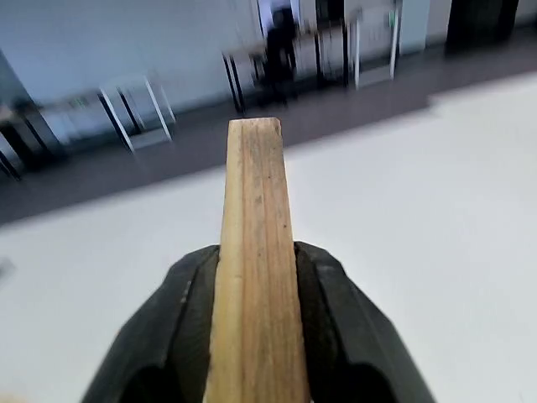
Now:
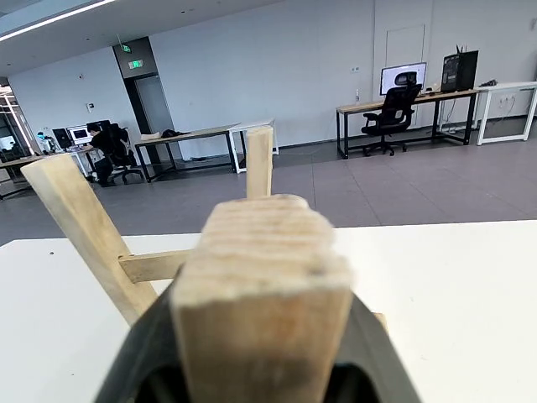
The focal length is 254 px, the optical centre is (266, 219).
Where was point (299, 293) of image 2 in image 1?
moved
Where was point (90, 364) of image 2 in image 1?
out of view
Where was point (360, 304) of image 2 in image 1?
on the gripper
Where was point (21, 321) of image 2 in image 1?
out of view
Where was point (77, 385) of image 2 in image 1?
out of view
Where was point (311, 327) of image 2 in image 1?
moved
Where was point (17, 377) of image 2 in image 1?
out of view
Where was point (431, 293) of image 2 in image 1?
hidden
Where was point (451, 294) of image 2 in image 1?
hidden
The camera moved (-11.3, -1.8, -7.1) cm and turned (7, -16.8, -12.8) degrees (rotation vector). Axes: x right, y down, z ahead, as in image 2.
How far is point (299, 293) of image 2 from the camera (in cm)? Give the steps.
Same point in image 1: it moved, so can't triangulate
Depth by eye ~ 5.0 cm
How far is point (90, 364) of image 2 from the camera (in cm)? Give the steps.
Same point in image 1: out of view, so can't triangulate
Depth by eye ~ 28.9 cm
